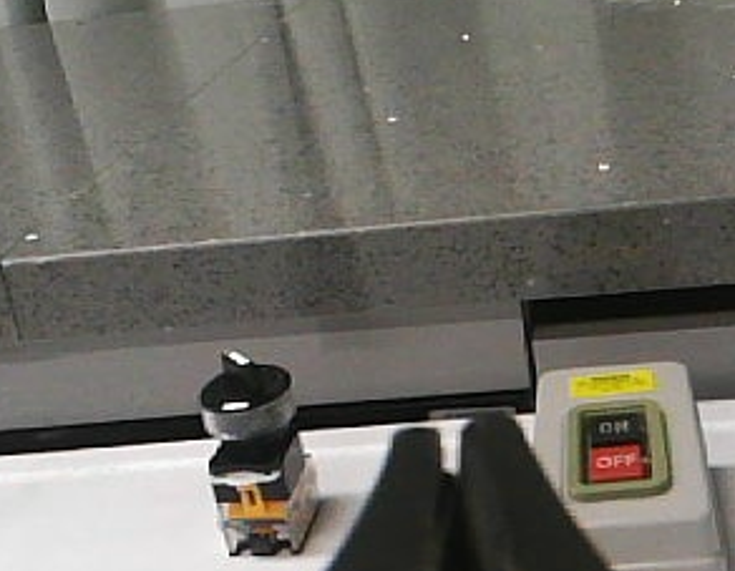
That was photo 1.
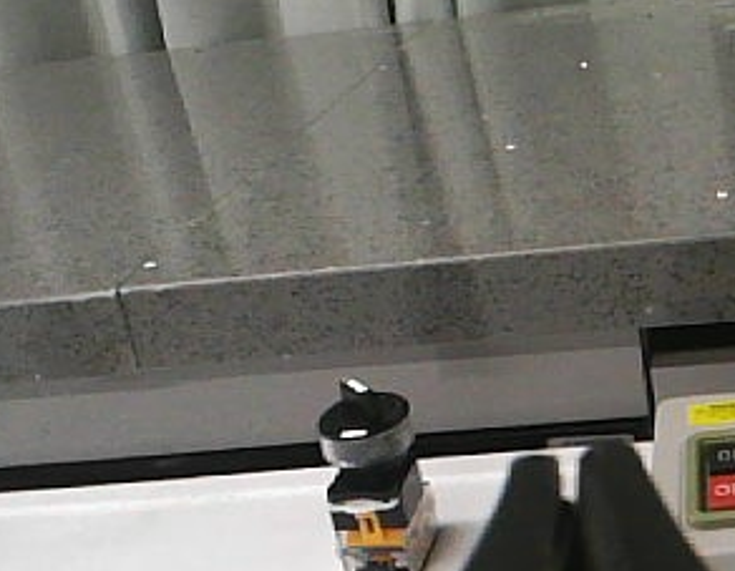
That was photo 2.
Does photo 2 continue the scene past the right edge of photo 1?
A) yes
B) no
B
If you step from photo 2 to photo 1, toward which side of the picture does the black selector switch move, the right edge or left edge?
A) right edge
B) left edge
B
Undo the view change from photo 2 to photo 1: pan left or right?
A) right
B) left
B
